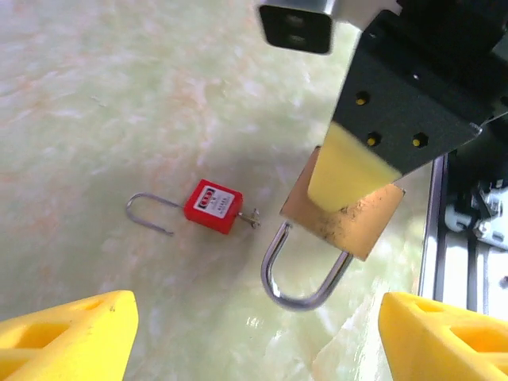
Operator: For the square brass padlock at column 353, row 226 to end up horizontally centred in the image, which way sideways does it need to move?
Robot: left
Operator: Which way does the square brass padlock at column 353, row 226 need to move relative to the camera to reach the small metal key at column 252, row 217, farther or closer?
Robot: farther
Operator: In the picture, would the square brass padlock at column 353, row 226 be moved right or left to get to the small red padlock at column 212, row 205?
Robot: left
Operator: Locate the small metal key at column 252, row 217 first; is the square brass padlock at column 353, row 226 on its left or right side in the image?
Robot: right
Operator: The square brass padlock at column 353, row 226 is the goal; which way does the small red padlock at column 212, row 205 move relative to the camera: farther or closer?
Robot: closer
